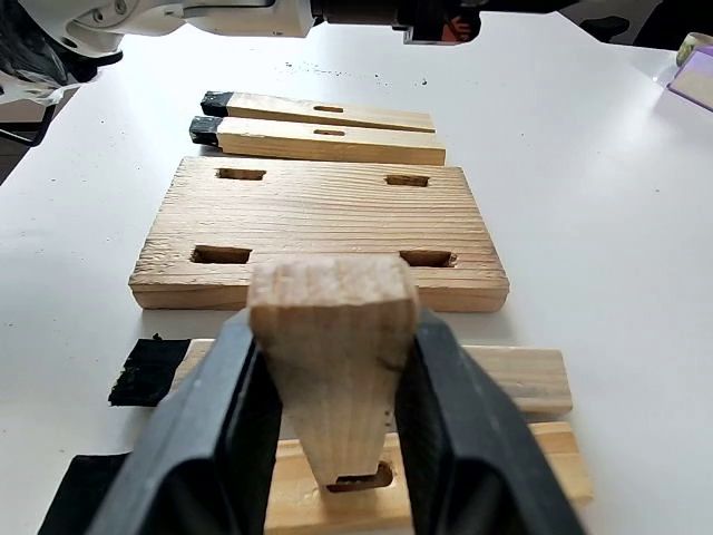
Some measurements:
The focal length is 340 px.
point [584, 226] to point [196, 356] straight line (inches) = 13
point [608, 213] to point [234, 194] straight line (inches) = 13
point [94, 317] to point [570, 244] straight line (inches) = 14
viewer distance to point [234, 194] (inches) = 10
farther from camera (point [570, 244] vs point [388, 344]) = point [570, 244]
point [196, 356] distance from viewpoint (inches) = 7
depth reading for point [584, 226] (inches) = 12
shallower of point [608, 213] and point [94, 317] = point [94, 317]
